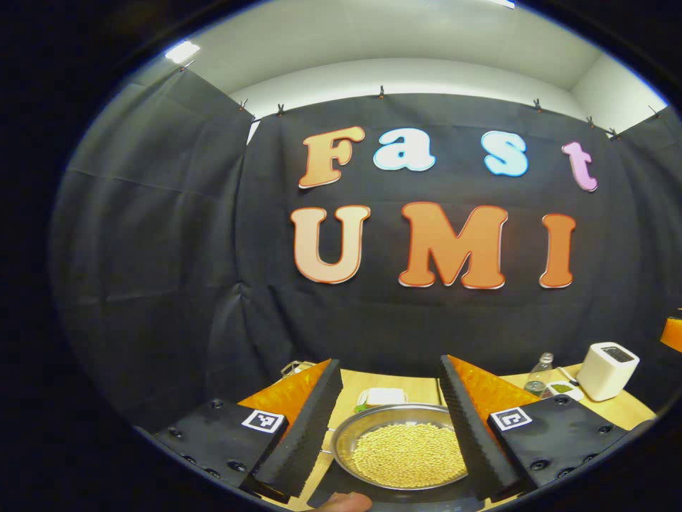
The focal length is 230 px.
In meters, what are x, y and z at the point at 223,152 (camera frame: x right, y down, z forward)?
(-0.529, -0.488, 0.771)

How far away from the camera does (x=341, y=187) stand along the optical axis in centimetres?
73.3

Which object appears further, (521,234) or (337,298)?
(337,298)

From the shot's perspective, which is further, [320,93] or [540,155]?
[320,93]

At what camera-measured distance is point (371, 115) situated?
0.699m

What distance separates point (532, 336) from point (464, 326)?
10.23 inches

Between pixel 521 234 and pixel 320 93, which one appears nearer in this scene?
pixel 521 234

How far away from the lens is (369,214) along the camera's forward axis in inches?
27.41

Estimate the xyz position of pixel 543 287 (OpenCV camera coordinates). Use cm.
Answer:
(61.7, 11.4, 47.7)

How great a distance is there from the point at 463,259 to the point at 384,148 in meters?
0.489

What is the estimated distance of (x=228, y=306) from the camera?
0.767 m

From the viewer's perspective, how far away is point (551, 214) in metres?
0.459

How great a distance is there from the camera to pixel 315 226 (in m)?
0.767

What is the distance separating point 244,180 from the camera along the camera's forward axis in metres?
0.882

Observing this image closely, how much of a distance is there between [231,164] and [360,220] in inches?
25.55

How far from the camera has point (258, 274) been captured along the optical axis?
857mm

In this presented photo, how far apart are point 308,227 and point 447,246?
46.5 centimetres

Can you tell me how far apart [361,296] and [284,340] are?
41.4 cm

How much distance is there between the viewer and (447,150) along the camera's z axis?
596mm

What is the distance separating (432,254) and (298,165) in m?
0.614

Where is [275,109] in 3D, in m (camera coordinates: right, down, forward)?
(-0.380, -0.833, 0.886)
